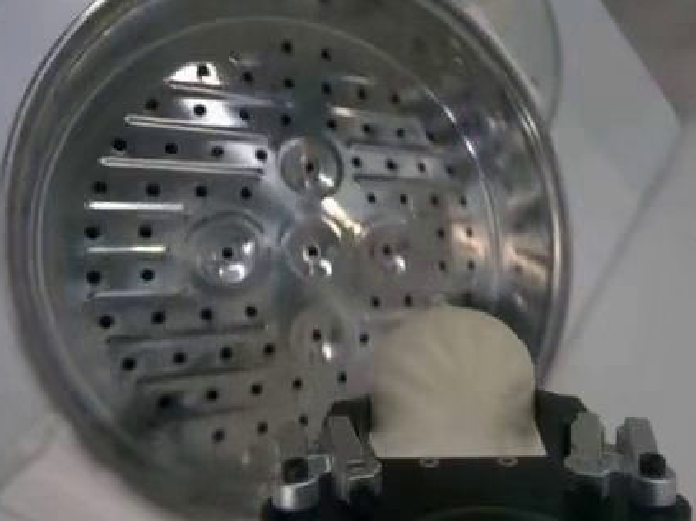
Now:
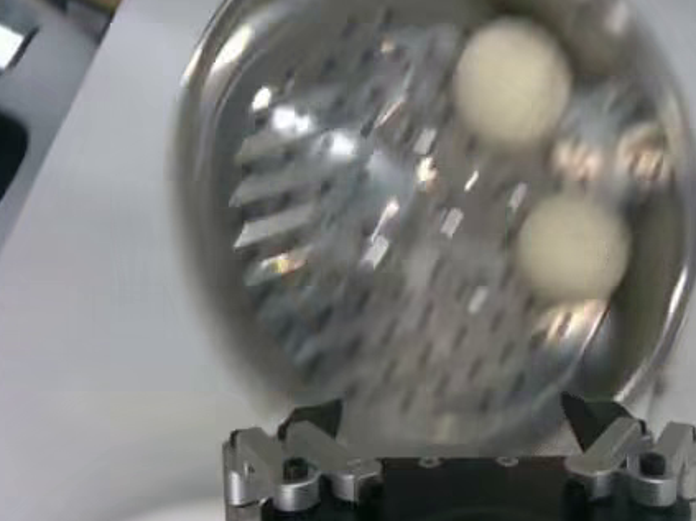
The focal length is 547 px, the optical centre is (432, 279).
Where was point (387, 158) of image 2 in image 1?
[281, 182]
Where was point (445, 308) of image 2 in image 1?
[290, 349]
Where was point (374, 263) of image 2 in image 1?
[230, 281]
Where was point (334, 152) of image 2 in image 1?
[228, 157]
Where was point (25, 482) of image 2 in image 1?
out of view
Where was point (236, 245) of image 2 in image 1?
[80, 214]
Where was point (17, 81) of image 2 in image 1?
out of view
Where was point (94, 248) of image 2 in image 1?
out of view
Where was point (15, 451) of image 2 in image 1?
out of view
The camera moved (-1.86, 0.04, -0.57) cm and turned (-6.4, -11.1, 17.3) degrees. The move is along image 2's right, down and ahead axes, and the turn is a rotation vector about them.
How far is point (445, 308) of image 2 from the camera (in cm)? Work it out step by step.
Same point in image 1: (290, 349)
Lens distortion: small
With the camera's turn undone = (290, 349) rotated by (6.4, 11.1, -17.3) degrees = (415, 309)
Parallax in x = 415 - 445 = -30 px
Pixels from centre = 415 - 432 = -17 px
Depth = (focal length * move right - pixels from centre * move ahead) / parallax = (547 * (-1.86) - (-17) * (-0.57)) / (-30) = (-1017.42 - 9.69) / (-30) = -1027.11 / (-30) = 34.2 cm
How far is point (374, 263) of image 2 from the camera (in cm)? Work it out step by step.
Same point in image 1: (230, 281)
Lens distortion: small
With the camera's turn undone = (230, 281) rotated by (6.4, 11.1, -17.3) degrees = (342, 264)
Parallax in x = 342 - 374 = -32 px
Pixels from centre = 342 - 432 = -90 px
Depth = (focal length * move right - pixels from centre * move ahead) / parallax = (547 * (-1.86) - (-90) * (-0.57)) / (-32) = (-1017.42 - 51.3) / (-32) = -1068.72 / (-32) = 33.4 cm
